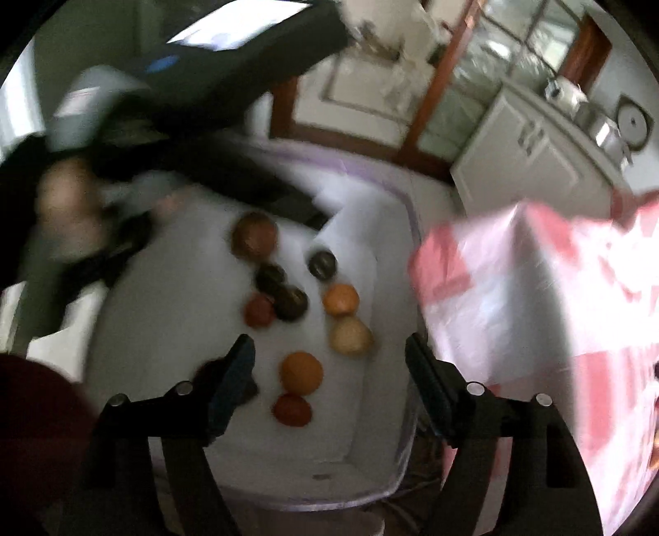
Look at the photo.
how wide is the brown fruit seen at x=300, y=371, more than 0.03 m?
yes

What's the distance from my viewpoint to the red-and-white checked cloth? Answer in a sentence.
From the lens, the red-and-white checked cloth is about 0.100 m away.

Need depth of the brown fruit seen at x=300, y=371 from the camera. Answer in a sentence.
Looking through the camera, the brown fruit seen at x=300, y=371 is about 0.240 m away.

From the camera, how far is the white tray? Answer in a sentence.
Along the camera's viewing axis, the white tray is 0.258 m out.

